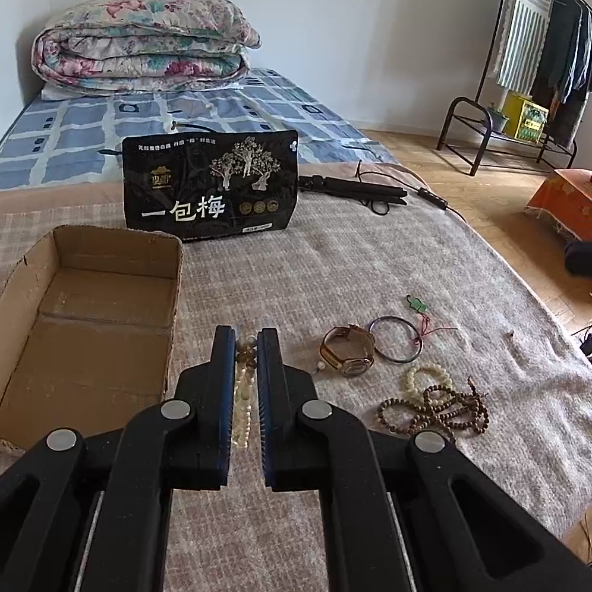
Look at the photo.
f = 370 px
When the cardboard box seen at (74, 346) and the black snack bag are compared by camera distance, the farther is the black snack bag.
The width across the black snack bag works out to 0.142m.
